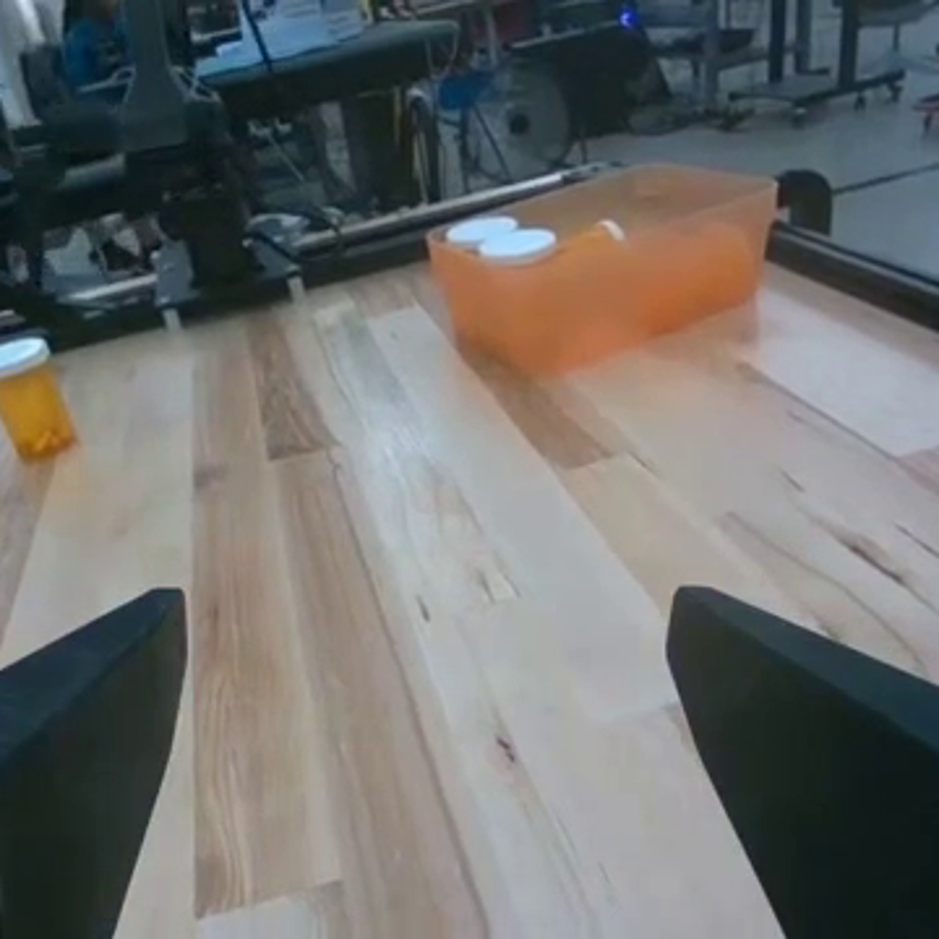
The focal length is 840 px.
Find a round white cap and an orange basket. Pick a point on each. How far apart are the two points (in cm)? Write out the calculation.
Round white cap: pixel (522, 246), depth ≈ 49.4 cm
Orange basket: pixel (559, 311), depth ≈ 48.2 cm
Offset across the image ≈ 4.5 cm
Depth offset = 49.4 - 48.2 = 1.2 cm
Total distance = √(offset across the image² + depth offset²) = √(4.5² + 1.2²) = 4.7 cm
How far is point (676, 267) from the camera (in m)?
0.489
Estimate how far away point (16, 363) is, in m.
0.500
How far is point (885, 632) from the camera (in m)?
0.279
